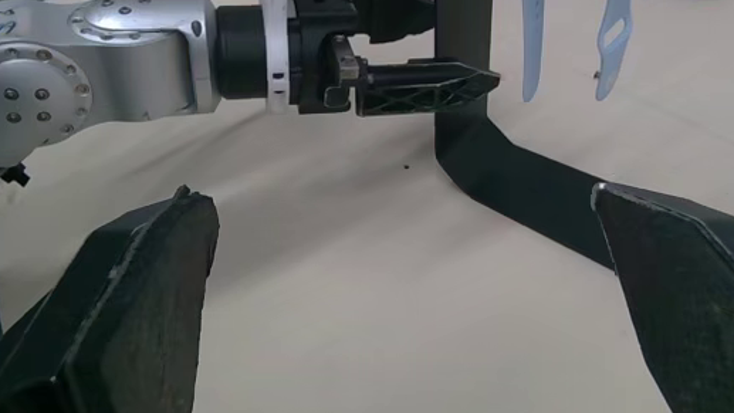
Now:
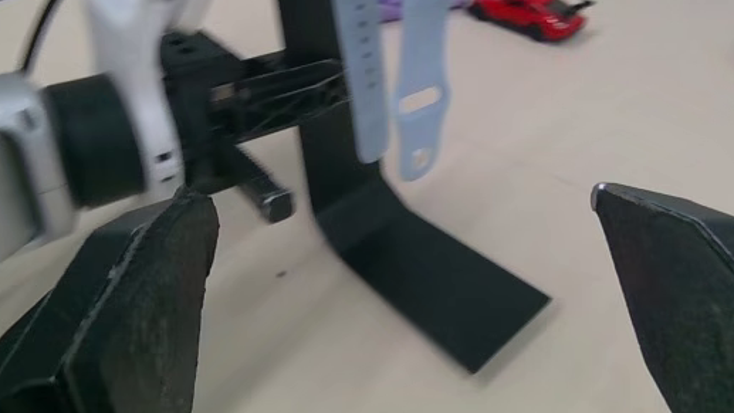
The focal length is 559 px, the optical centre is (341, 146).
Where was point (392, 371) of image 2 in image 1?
[491, 258]
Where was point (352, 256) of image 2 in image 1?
[466, 167]
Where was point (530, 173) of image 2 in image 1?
[647, 112]
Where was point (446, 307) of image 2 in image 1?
[547, 215]
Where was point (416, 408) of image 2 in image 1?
[509, 288]
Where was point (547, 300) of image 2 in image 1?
hidden
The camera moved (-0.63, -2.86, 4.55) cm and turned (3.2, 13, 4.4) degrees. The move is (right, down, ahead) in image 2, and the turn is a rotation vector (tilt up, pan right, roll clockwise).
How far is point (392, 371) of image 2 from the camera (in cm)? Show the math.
In image 1: (491, 258)
Lens distortion: small
With the camera's turn undone = (491, 258) rotated by (-3.2, -13, -4.4) degrees = (371, 280)
Shift in y = 280 − 371 = -91 px
Pixels from centre = 280 − 146 = 134 px
Depth = (focal length × move down − pixels from centre × move ahead) ÷ shift = (559 × (-2.86) − 134 × 4.55) ÷ (-91) = (-1598.74 − 609.7) ÷ (-91) = -2208.44 ÷ (-91) = 24.3 cm
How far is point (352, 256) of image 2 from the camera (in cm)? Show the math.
In image 1: (466, 167)
Lens distortion: small
With the camera's turn undone = (466, 167) rotated by (-3.2, -13, -4.4) degrees = (340, 193)
Shift in y = 193 − 256 = -63 px
Pixels from centre = 193 − 146 = 47 px
Depth = (focal length × move down − pixels from centre × move ahead) ÷ shift = (559 × (-2.86) − 47 × 4.55) ÷ (-63) = (-1598.74 − 213.85) ÷ (-63) = -1812.59 ÷ (-63) = 28.8 cm
